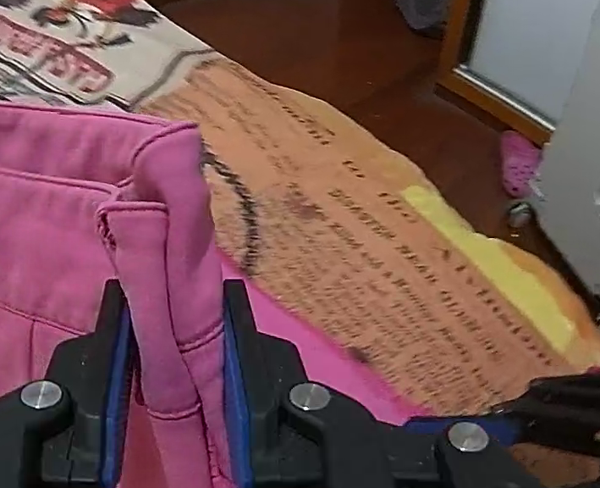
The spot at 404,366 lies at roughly 291 mm from the camera.
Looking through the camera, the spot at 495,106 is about 1369 mm away.
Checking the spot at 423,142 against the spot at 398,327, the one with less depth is the spot at 398,327.
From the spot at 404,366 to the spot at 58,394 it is 239 mm.
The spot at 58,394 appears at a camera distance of 79 mm.
